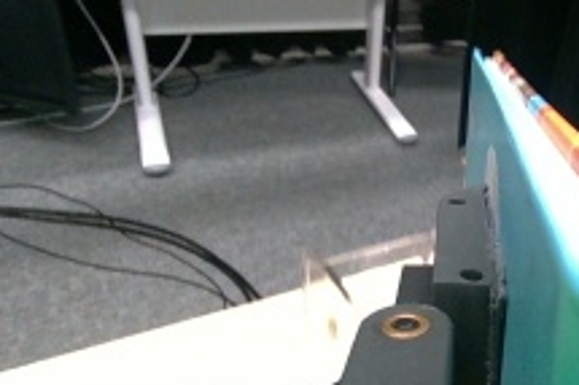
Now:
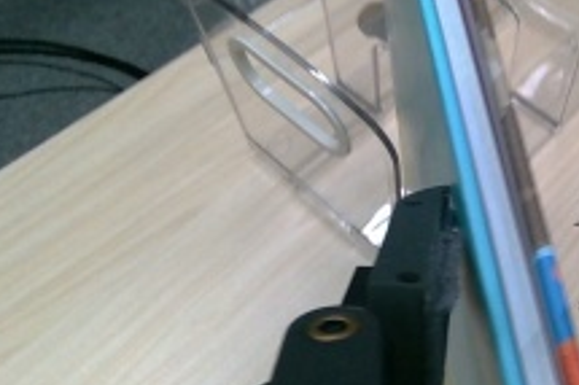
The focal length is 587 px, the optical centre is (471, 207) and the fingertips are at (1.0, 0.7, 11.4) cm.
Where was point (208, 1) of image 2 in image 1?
[322, 270]
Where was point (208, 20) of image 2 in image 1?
[315, 282]
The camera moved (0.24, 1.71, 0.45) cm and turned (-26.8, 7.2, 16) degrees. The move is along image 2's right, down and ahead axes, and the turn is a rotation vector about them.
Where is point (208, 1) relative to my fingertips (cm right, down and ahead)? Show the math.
Match in image 1: (322, 270)
Lens distortion: small
With the camera's turn undone = (322, 270) rotated by (26.8, -7.2, -16) degrees = (216, 41)
Disparity in y = 41 - 1 = 40 px
Pixels from centre = 41 - 207 = -166 px
Depth = (focal length * move down - pixels from centre * move ahead) / disparity = (587 * 1.71 - (-166) * 0.45) / 40 = (1003.77 - (-74.7)) / 40 = 1078.47 / 40 = 27.0 cm
Right of the camera = (x - centre x) * depth / focal length = (208 - 471) * 27.0 / 587 = -12.1 cm
Down from the camera = (y - centre y) * depth / focal length = (1 - 207) * 27.0 / 587 = -9.5 cm
From the fingertips = (right, down, depth) - fingertips = (-12.1, -9.5, 27.0) - (1.0, 0.7, 11.4) = (-13.1, -10.2, 15.6) cm
Would closing now pinch that exact spot? no
